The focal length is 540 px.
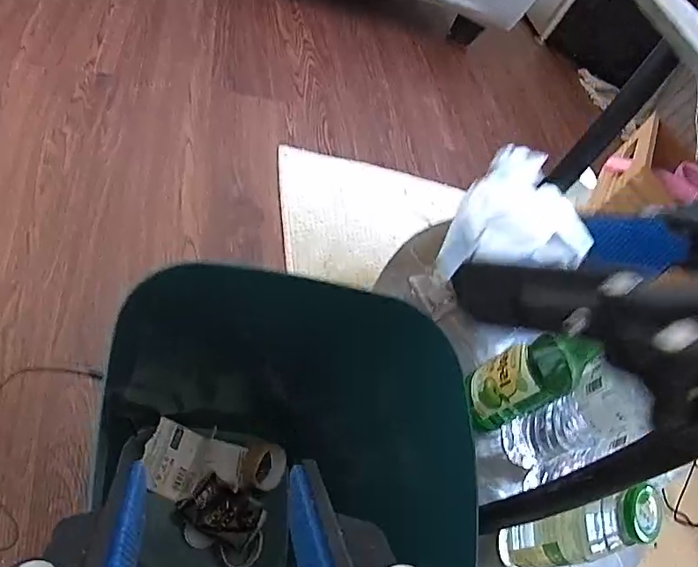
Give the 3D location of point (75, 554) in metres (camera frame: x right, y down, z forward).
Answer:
(-0.045, 0.047, 0.076)

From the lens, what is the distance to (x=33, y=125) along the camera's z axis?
0.638m

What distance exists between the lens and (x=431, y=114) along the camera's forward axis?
1.019m

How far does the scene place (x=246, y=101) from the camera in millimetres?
822

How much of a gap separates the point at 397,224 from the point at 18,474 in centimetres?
60.7

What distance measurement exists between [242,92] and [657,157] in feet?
2.096

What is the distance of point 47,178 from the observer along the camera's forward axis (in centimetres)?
60.6

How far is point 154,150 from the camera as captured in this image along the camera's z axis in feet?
2.286

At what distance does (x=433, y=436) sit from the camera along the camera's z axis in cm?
35.8

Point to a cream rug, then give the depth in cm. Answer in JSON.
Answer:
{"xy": [345, 193], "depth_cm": 79.3}

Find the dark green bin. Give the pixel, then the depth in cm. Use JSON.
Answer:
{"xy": [283, 290], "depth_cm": 33.5}

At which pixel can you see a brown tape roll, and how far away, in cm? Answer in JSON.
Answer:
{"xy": [263, 463], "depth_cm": 53.1}

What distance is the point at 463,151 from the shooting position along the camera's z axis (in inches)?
39.15

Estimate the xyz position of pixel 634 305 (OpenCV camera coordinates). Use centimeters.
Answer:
(5.8, 0.3, 9.7)

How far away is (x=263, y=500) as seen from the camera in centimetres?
51.4

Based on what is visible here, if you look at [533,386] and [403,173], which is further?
[403,173]

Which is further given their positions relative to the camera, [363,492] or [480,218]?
[363,492]

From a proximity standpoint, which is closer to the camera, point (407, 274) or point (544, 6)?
point (407, 274)

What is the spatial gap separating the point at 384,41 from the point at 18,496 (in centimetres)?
108.4

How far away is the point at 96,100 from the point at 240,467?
0.559 metres
